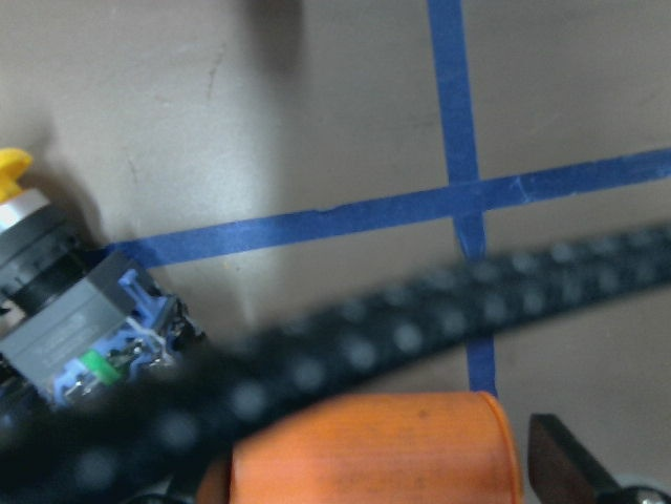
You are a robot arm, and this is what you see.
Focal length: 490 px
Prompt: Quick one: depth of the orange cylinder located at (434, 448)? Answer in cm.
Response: approximately 13.6cm

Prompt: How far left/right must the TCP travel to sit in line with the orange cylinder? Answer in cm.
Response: 1.5cm right

